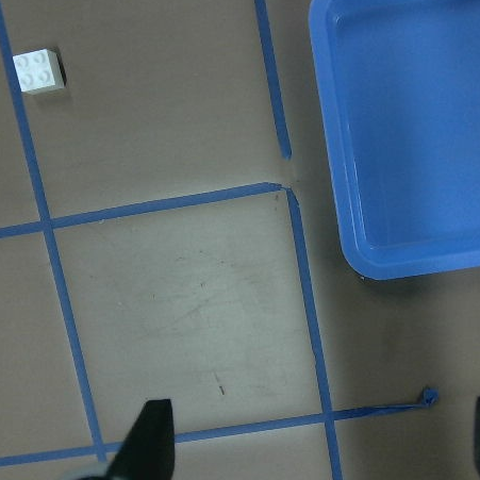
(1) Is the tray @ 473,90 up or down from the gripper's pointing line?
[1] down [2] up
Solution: 2
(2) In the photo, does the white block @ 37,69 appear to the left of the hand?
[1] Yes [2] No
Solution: 1
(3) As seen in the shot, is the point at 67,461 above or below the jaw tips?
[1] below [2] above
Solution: 1
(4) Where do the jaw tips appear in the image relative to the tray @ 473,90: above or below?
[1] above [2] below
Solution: 2
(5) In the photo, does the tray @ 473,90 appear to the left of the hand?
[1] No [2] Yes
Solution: 1
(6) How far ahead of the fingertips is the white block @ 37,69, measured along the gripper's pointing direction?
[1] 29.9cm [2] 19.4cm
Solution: 1
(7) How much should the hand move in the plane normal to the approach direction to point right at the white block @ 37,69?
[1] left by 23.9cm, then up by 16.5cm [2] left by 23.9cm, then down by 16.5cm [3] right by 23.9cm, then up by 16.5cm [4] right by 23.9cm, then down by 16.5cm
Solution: 1
